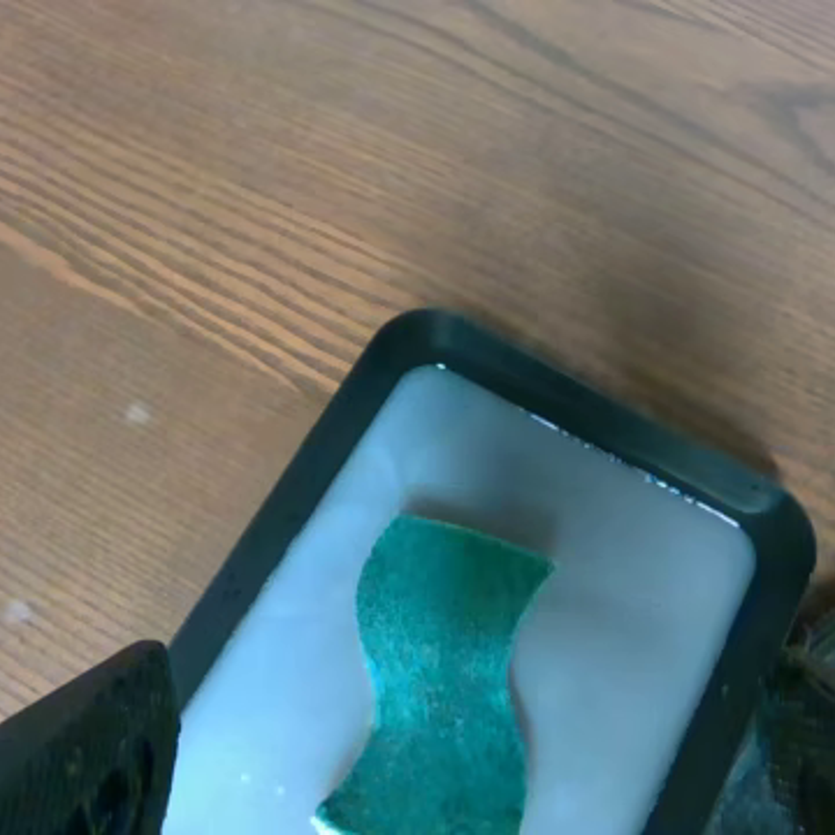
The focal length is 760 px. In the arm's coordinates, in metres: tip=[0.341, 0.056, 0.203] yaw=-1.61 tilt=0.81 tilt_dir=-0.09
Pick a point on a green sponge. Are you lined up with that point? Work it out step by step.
Green sponge: pixel (434, 780)
Where the gripper would land if it went straight down: (438, 692)
Offset right in the image ≈ -0.001 m
Offset up in the image ≈ -0.028 m
Image right, in the arm's axes = (cos(yaw), sin(yaw)) = (cos(-1.61), sin(-1.61)) = (-0.039, -0.999)
Image up, in the arm's axes = (-sin(yaw), cos(yaw)) = (0.999, -0.039)
Move = offset right * image right + offset up * image up = -0.001 * (-0.039, -0.999) + (-0.028) * (0.999, -0.039) = (-0.028, 0.002) m
Target = tip + move = (0.341, 0.056) + (-0.028, 0.002) = (0.313, 0.058) m
Distance to move = sqrt((-0.028)^2 + 0.002^2) = 0.028 m
Lined up (within 0.02 m)? 0.028 >= 0.02, so no
